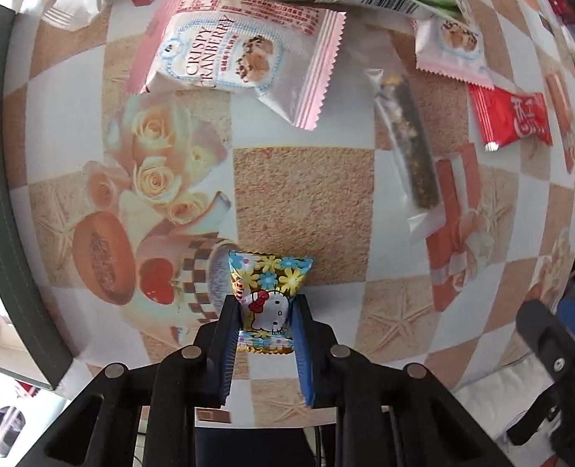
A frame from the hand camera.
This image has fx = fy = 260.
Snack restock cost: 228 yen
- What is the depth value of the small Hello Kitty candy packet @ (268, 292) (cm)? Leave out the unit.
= 10.8
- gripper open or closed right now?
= Mostly closed, around a small packet
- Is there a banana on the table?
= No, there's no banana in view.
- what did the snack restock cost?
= 228 yen
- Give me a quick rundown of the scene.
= A black two-finger gripper is at a small colorful Hello Kitty packet over a tablecloth with brown and white checks, printed with roses and starfish. Several wrapped snacks lie near the top, including a big pink and clear packet, a red one and a long clear-wrapped dark stick.
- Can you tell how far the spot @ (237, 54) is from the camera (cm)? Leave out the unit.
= 7.2
